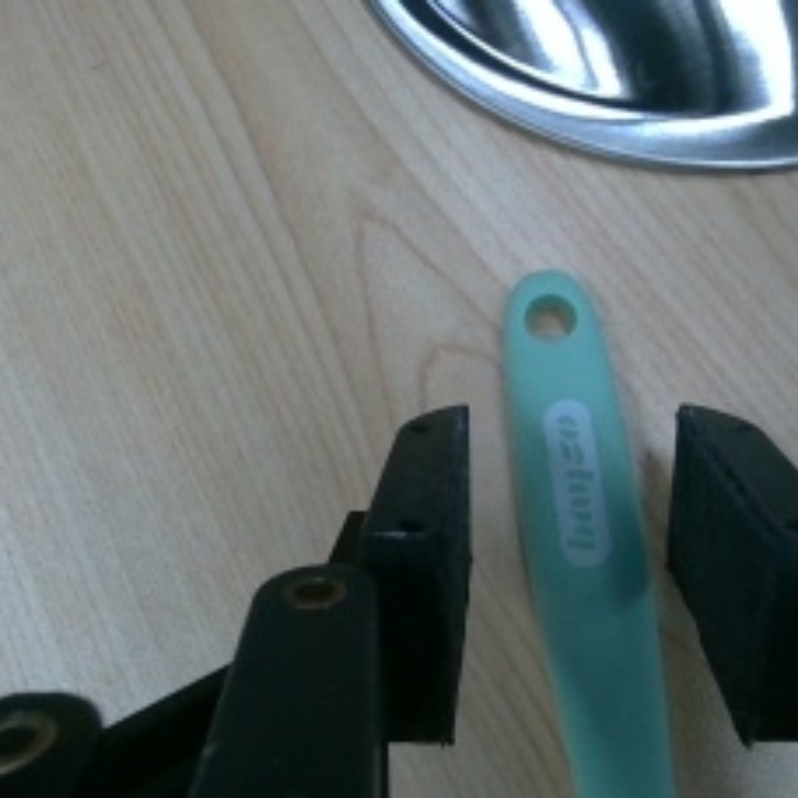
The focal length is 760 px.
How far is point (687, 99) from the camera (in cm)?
12.9
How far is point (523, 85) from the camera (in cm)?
13.2
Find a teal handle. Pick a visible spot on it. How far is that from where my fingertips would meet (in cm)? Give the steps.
Where the fingertips would meet: pixel (569, 463), depth ≈ 11.2 cm
Teal handle: pixel (575, 526), depth ≈ 11.2 cm
Ahead = object depth - fingertip depth = 11.2 - 11.2 = 0.0 cm
Right of the fingertips ≈ 0.1 cm
Down from the fingertips ≈ 0.9 cm
Distance = √(ahead² + right² + down²) = √(0.0² + 0.1² + 0.9²) = 0.9 cm
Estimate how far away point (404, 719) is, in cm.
7.6
